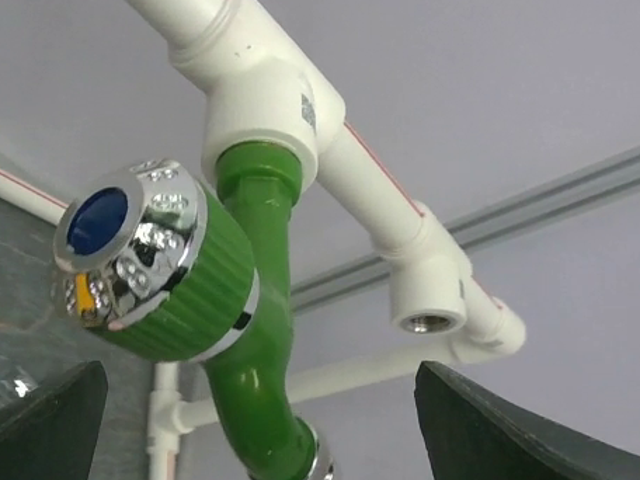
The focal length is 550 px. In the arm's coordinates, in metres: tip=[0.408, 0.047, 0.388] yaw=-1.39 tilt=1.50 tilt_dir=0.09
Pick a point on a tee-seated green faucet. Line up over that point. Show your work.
Tee-seated green faucet: pixel (173, 274)
Spot straight below the gripper: (258, 374)
Gap right in the picture ≈ -0.053 m
Gap up in the picture ≈ -0.008 m (measured parallel to the ground, though from here the point appears above the landing spot)
Picture right, in the arm's axes = (cos(yaw), sin(yaw)) = (cos(-1.39), sin(-1.39)) = (0.180, -0.984)
Picture up, in the arm's axes = (-sin(yaw), cos(yaw)) = (0.984, 0.180)
Move = gap right · picture right + gap up · picture up = -0.053 · (0.180, -0.984) + (-0.008) · (0.984, 0.180) = (-0.017, 0.051) m
New position = tip + move = (0.408, 0.047) + (-0.017, 0.051) = (0.391, 0.098) m
Distance to move = √((-0.017)² + 0.051²) = 0.054 m
Lined up already (within 0.02 m)? 0.054 ≥ 0.02, so no
